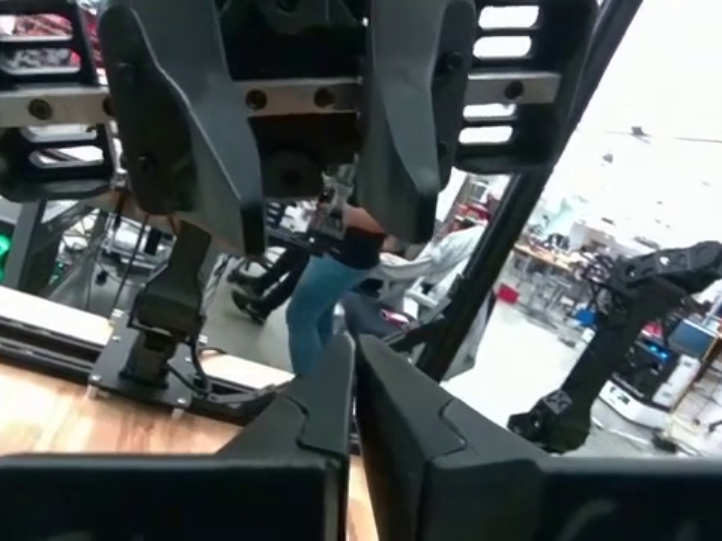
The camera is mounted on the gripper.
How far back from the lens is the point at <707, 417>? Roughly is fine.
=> 423 centimetres.
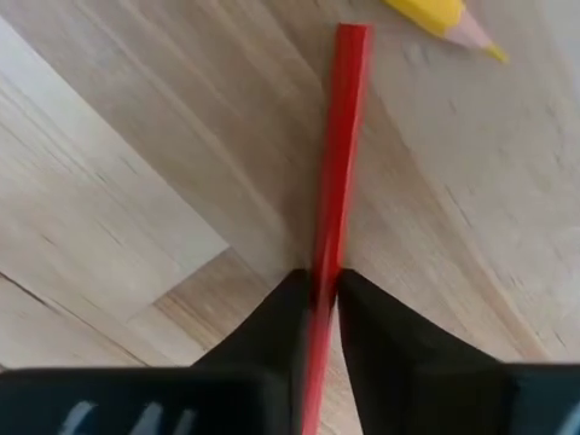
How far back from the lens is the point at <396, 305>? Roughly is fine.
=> 8 centimetres.
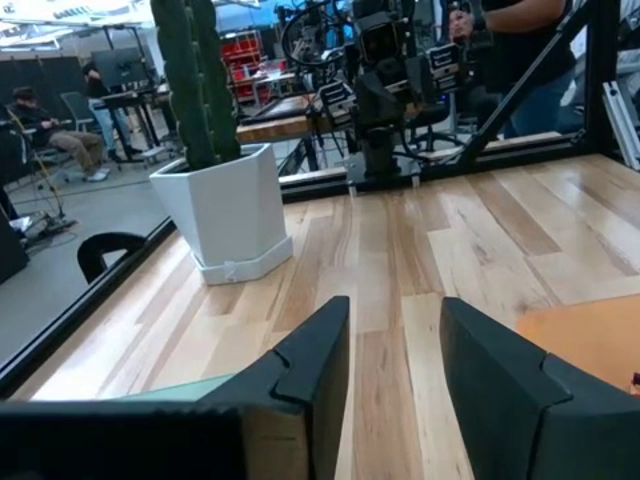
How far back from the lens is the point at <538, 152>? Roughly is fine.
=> 69 centimetres.
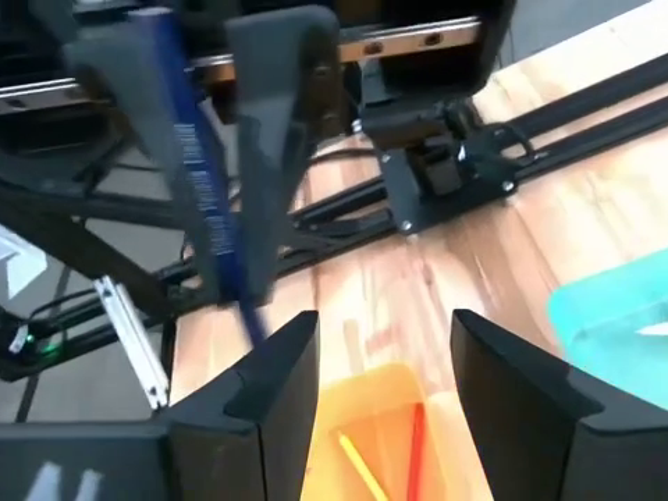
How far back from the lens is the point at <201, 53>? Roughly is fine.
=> 13 centimetres.
